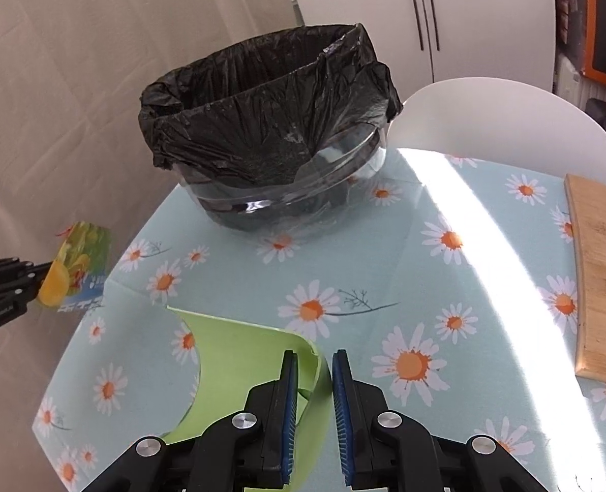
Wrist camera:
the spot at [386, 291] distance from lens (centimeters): 27.4
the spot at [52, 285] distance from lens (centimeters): 20.6
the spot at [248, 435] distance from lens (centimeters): 6.9
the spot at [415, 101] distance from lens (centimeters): 42.2
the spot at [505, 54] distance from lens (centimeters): 81.1
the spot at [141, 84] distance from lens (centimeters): 59.6
